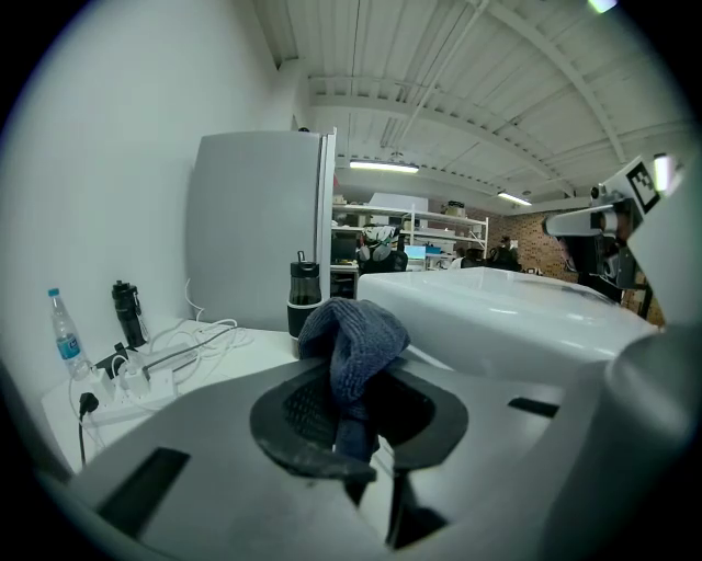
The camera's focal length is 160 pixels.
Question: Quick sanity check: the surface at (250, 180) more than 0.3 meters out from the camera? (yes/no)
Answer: yes

